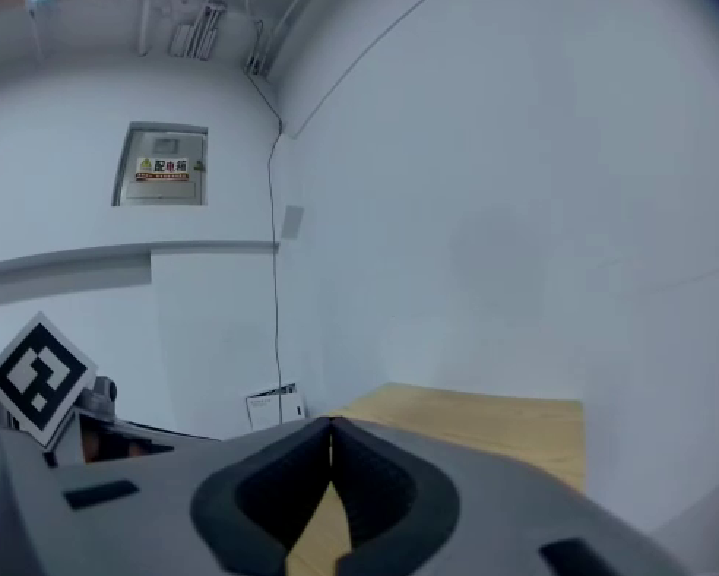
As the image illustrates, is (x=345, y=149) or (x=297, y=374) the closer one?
(x=345, y=149)

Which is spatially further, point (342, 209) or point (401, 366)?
point (342, 209)

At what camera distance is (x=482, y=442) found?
341 millimetres

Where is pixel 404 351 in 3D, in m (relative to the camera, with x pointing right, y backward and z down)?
(0.155, -0.733, 0.215)

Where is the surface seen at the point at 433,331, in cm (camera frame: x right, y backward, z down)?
(22.6, -65.5, 12.8)

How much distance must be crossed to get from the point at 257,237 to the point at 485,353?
110.1 centimetres

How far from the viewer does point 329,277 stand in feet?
3.300

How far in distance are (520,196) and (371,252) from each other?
501mm

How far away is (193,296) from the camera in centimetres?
85.3

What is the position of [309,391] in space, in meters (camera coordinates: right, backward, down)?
(-0.269, -1.100, 0.563)

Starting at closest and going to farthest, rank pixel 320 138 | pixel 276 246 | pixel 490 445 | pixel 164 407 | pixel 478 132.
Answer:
pixel 490 445 < pixel 478 132 < pixel 164 407 < pixel 320 138 < pixel 276 246

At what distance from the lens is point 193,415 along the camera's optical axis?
2.404 feet

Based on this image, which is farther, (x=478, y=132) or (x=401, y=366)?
(x=401, y=366)

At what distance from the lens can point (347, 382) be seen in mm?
954

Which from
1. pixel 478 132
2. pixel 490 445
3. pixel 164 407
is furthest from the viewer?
pixel 164 407

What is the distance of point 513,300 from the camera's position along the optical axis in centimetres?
49.6

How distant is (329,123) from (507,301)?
1063 millimetres

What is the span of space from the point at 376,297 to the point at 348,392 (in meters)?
0.478

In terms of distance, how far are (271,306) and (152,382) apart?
70.8 cm

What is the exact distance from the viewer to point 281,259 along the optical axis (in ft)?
3.901

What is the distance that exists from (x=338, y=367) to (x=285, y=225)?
794mm

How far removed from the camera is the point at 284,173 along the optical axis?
1121 millimetres

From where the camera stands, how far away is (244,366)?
37.29 inches
